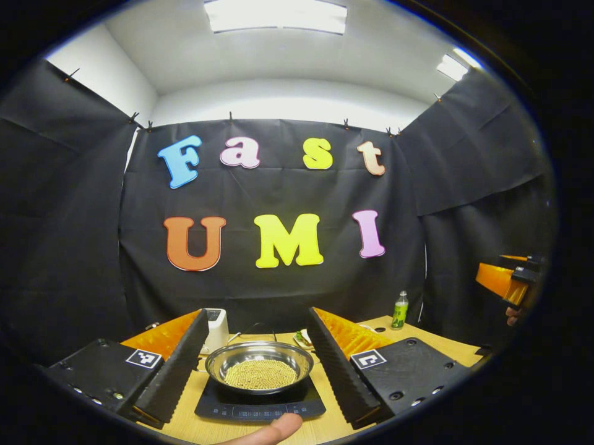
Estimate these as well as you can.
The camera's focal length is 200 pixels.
In this picture, how far from the camera is the green bottle @ (400, 310)?
66.4 centimetres.
How far away from the viewer does pixel (403, 177) sit?
118.1 centimetres.
Is pixel (414, 178) more in the foreground than the plain white wall @ (296, 105)?
Yes.
Identify the one closer to the camera: pixel (382, 321) or pixel (333, 136).
Pixel (382, 321).
please estimate depth for pixel (286, 191)
102.3 centimetres.
How far apart, point to point, are the plain white wall @ (296, 105) and the green bottle @ (400, 310)?
203.5 centimetres.
